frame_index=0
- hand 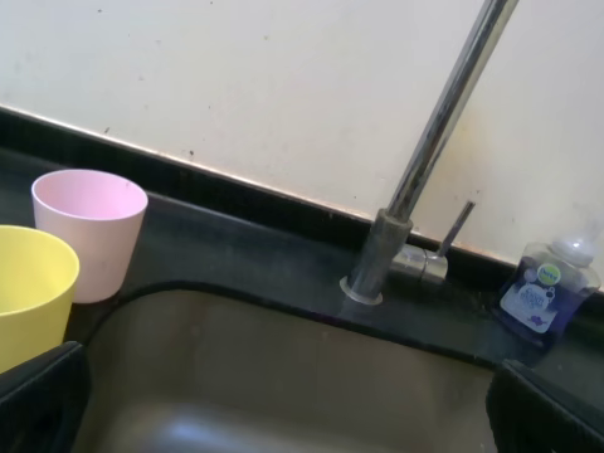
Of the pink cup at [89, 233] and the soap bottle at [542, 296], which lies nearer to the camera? the pink cup
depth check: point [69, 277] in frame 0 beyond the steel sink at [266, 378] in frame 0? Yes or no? no
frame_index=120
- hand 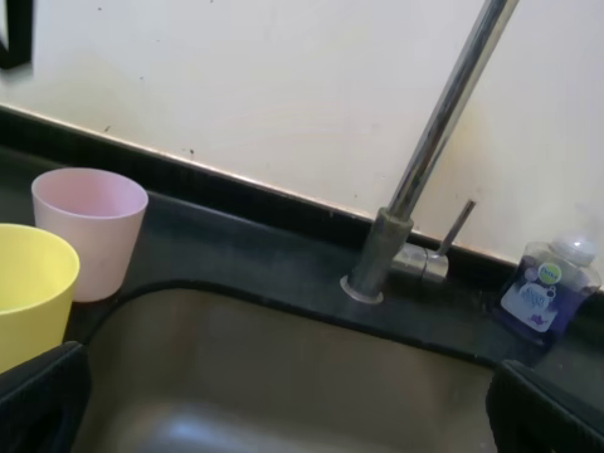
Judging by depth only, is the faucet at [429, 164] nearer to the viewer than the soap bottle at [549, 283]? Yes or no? yes
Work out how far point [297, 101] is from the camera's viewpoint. about 17.4 inches
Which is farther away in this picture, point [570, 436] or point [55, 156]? point [55, 156]
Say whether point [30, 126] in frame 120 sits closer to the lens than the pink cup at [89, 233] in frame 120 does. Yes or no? no
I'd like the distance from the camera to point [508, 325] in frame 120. about 17.9 inches
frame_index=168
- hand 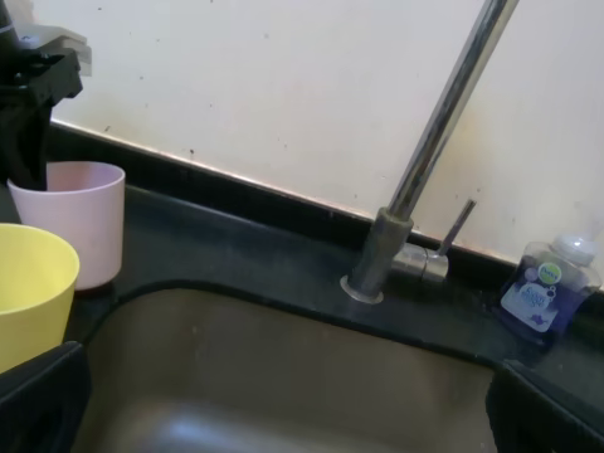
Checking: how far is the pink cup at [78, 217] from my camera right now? about 10.4 inches
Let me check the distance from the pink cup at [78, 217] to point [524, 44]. about 17.3 inches
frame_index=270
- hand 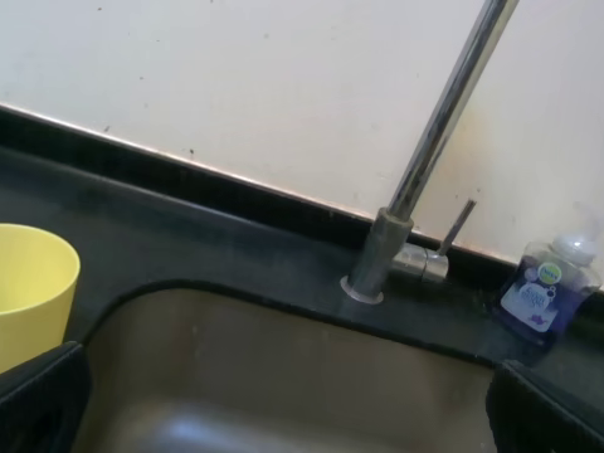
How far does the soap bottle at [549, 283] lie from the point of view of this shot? about 17.0 inches
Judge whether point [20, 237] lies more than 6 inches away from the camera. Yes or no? yes
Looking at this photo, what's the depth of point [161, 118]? about 17.8 inches
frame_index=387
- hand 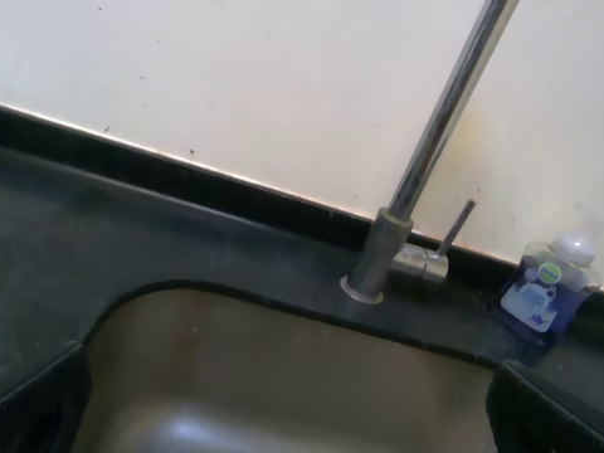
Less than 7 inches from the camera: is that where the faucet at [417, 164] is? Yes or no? no
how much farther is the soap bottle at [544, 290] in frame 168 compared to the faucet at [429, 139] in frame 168 about 3.1 inches
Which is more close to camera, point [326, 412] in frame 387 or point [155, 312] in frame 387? point [155, 312] in frame 387
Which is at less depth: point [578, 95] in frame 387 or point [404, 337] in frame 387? point [404, 337] in frame 387
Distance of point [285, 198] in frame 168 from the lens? about 18.5 inches
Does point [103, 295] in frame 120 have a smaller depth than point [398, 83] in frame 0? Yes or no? yes
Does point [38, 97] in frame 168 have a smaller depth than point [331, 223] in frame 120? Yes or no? yes
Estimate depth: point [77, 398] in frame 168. about 3.5 inches
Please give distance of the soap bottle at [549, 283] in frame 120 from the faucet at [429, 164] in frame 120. about 7.7 inches
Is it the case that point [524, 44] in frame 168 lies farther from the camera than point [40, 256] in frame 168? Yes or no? yes
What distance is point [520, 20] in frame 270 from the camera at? about 16.3 inches
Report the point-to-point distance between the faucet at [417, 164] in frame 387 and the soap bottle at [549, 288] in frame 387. about 8.1 inches
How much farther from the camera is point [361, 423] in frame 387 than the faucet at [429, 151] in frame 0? 2.3 inches
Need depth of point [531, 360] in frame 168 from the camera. about 16.2 inches
